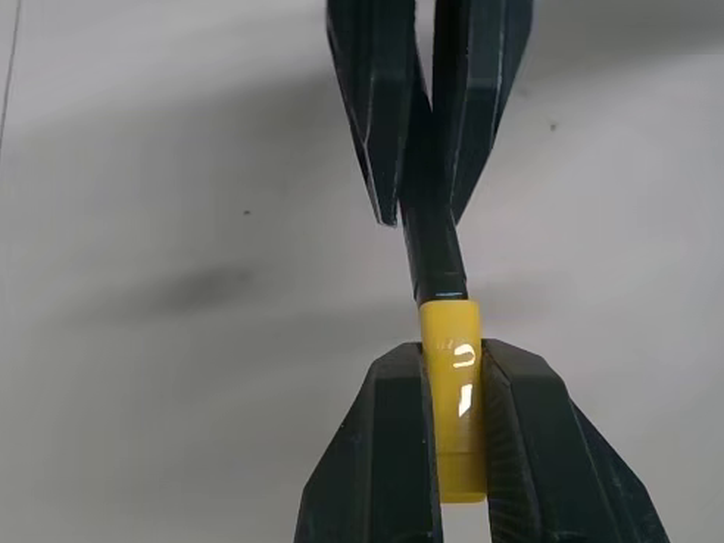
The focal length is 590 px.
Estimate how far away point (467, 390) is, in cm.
9.0
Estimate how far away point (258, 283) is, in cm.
20.1
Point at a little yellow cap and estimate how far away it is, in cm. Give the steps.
Pixel: (453, 387)
Endpoints: (449, 301), (463, 502)
Span in pixels = sqrt((463 - 449)^2 + (502 - 301)^2) = 201 px
Physical span ≈ 3.1 cm
Distance = focal length * physical span / span in pixels = 590 * 3.1 / 201 = 9.1 cm
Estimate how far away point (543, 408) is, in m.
0.07
